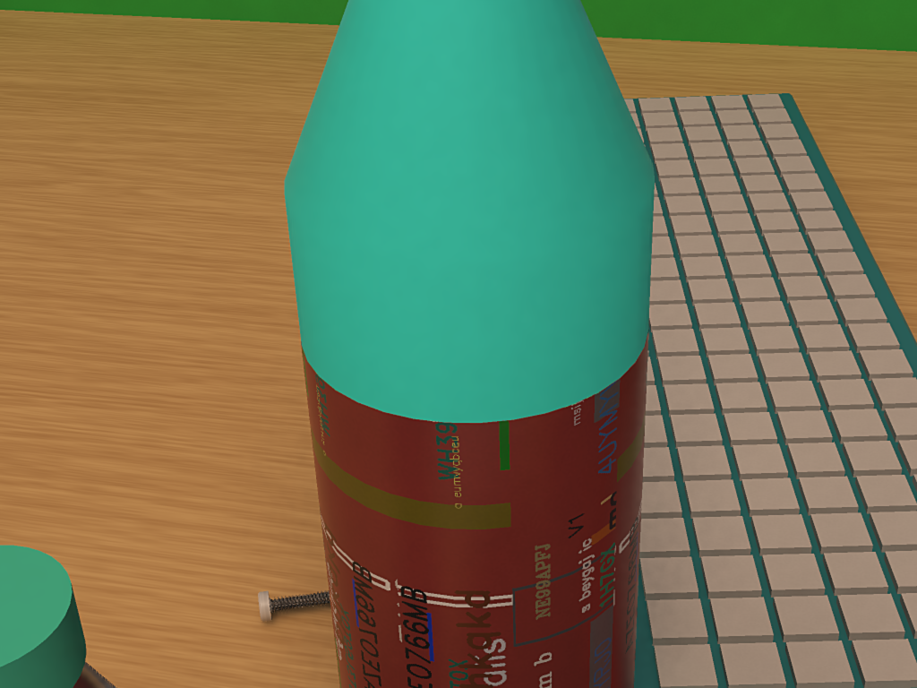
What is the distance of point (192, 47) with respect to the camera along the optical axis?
89.1 centimetres

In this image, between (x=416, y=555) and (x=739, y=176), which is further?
(x=739, y=176)

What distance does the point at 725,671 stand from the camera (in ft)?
1.322

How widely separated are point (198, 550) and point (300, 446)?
65mm

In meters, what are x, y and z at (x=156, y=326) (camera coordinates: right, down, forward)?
(-0.129, -0.007, 0.610)

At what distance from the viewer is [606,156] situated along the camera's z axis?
10.63 inches

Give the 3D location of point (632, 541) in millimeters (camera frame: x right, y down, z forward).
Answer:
(40, 45, 326)

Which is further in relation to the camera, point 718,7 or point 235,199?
point 718,7

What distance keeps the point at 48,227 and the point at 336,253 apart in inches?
17.98

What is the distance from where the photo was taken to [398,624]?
12.46 inches

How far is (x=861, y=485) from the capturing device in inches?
18.51

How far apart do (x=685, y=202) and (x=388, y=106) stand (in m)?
0.403

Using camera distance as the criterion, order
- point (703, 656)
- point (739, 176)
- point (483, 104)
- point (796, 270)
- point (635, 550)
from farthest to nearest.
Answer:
point (739, 176), point (796, 270), point (703, 656), point (635, 550), point (483, 104)

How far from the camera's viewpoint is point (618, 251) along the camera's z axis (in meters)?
0.275

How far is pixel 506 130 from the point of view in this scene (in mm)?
258

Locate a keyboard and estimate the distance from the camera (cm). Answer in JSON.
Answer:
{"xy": [770, 417], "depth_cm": 51.0}

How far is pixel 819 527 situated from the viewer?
0.454 m

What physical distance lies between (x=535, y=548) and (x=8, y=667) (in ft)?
0.397
